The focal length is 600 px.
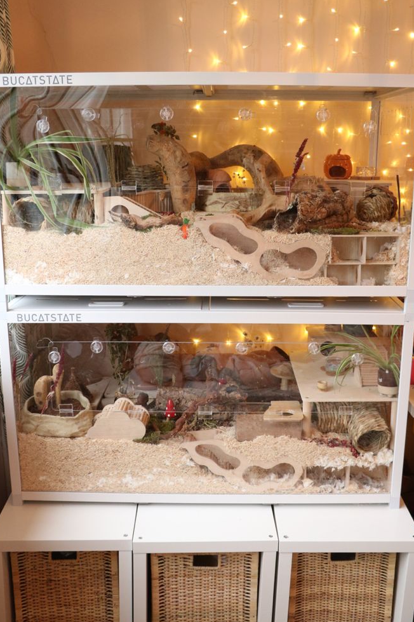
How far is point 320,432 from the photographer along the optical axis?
1843 mm

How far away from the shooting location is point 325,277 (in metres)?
1.70

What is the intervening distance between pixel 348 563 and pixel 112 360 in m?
0.93

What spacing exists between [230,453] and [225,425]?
85mm

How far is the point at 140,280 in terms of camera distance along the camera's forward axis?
5.62 feet

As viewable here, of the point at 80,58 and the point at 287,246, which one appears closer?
the point at 287,246

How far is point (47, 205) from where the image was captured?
1.68m

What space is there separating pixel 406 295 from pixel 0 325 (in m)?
1.17

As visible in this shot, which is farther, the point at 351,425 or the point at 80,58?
the point at 80,58

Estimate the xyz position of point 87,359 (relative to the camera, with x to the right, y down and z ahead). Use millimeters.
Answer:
(-360, 147, 1806)

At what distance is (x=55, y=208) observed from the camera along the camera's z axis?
5.50 feet

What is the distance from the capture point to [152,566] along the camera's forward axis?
1.77m

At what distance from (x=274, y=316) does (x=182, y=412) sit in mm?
418

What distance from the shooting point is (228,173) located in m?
1.64

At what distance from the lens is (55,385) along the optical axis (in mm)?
1833

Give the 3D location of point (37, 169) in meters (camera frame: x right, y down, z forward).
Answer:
(-0.47, -0.39, 1.68)

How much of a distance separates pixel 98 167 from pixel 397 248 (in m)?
0.86

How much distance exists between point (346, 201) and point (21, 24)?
4.48ft

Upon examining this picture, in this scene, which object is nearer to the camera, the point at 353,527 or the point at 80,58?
the point at 353,527

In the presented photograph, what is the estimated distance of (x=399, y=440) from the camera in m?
1.81

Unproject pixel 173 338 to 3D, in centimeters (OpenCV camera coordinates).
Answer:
(-10, 8, 178)
